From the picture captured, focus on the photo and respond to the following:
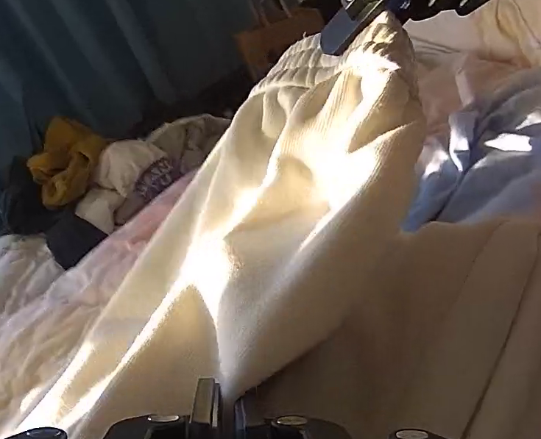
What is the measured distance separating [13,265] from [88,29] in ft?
2.888

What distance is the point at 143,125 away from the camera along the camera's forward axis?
156.2 cm

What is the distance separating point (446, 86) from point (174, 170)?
0.771 m

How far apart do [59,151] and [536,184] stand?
119.8cm

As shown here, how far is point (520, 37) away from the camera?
654 mm

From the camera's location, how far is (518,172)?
40.5 centimetres

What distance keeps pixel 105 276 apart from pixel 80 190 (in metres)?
0.741

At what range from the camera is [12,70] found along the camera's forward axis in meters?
1.487

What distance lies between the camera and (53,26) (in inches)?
62.81

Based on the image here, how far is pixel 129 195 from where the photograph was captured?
1238mm

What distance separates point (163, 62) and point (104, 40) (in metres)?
0.221

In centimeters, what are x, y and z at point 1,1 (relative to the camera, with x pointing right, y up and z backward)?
(-82.8, 70.5, -148.6)

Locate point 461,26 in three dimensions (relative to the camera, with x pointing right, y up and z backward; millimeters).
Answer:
(287, 291, -752)

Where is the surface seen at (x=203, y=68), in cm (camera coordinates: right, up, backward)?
(-23.2, 54.3, -190.4)

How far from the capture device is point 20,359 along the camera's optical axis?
52.2 centimetres

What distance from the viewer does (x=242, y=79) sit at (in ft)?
6.236

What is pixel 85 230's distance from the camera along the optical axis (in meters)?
1.176
